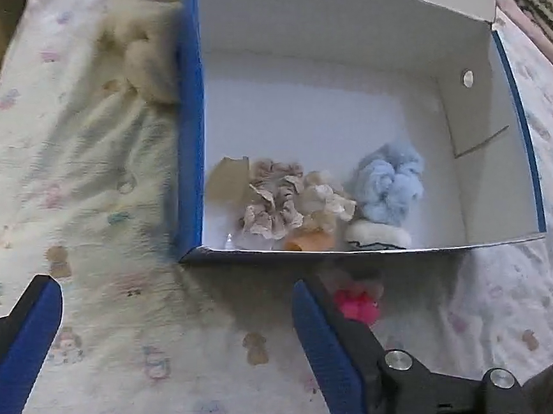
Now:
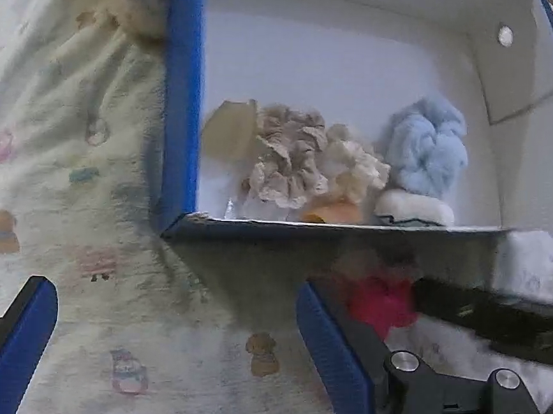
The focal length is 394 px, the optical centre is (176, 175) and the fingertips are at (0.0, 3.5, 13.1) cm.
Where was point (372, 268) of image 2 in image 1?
[342, 283]
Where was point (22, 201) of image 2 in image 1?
[71, 238]
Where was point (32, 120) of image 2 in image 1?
[74, 174]
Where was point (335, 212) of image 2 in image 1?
[310, 240]
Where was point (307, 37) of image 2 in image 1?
[290, 98]
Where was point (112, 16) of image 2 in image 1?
[133, 86]
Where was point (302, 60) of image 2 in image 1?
[286, 119]
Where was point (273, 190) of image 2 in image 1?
[260, 226]
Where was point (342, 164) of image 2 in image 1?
[317, 202]
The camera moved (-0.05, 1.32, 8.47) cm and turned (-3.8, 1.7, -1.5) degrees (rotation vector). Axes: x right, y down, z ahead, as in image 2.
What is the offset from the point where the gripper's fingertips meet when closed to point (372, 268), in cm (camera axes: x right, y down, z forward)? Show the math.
Same point in image 1: (342, 283)
Lens distortion: too large to triangulate
Depth by eye ~ 23.5 cm
Right of the camera ~ 13.1 cm
Down from the camera ~ 6.2 cm
Offset = (right, down, depth) - fingertips = (13.1, 6.2, 23.5) - (0.0, 3.5, 13.1) = (13.1, 2.7, 10.4) cm
Is that point where the fingertips would close? no
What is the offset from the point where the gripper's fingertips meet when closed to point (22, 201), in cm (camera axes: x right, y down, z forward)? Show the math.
Same point in image 1: (71, 238)
Lens distortion: too large to triangulate
Depth by eye ~ 23.9 cm
Right of the camera ~ -10.0 cm
Down from the camera ~ 1.7 cm
Offset = (right, down, depth) - fingertips = (-10.0, 1.7, 23.9) - (0.0, 3.5, 13.1) = (-10.0, -1.8, 10.8) cm
Is that point where the fingertips would close? no
